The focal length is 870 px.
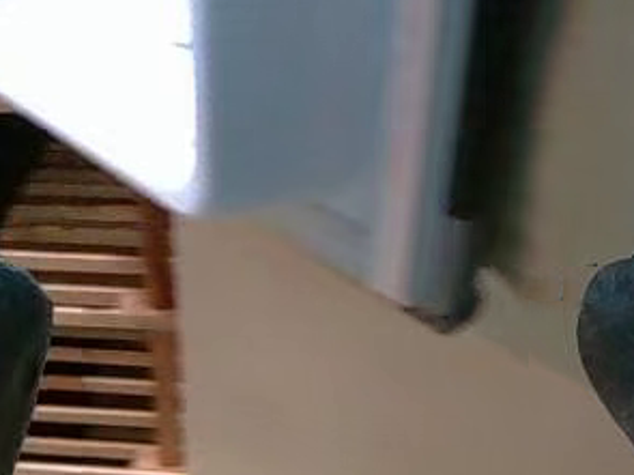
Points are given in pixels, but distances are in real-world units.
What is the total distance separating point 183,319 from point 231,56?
42.9 cm

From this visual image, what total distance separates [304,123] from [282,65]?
2.2cm

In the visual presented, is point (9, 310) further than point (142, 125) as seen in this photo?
No

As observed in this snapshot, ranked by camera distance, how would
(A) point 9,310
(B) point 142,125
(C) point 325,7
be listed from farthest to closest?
(B) point 142,125 > (C) point 325,7 > (A) point 9,310

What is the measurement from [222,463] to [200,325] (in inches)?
5.97

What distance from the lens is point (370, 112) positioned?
28.0cm

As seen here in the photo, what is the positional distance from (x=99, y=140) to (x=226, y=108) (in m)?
0.10

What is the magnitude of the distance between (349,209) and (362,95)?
4.3cm

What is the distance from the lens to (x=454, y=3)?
0.25 meters

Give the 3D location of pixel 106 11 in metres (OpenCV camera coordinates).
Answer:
(-0.106, -0.113, 0.426)

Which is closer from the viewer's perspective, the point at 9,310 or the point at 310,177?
the point at 9,310

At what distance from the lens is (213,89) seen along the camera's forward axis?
0.843 ft

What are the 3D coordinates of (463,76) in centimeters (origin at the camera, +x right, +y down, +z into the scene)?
(4.3, -4.8, 26.2)

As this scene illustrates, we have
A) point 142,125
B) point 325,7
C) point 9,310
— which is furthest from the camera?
point 142,125

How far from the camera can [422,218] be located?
0.29m

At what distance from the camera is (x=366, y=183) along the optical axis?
0.29m

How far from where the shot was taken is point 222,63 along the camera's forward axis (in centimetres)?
25.3

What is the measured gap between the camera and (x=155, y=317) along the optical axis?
2.299 feet

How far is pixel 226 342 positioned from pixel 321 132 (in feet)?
1.36

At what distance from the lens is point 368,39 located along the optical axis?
0.27 metres

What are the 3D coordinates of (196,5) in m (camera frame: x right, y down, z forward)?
(-0.034, -0.065, 0.241)

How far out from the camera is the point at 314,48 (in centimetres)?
26.2
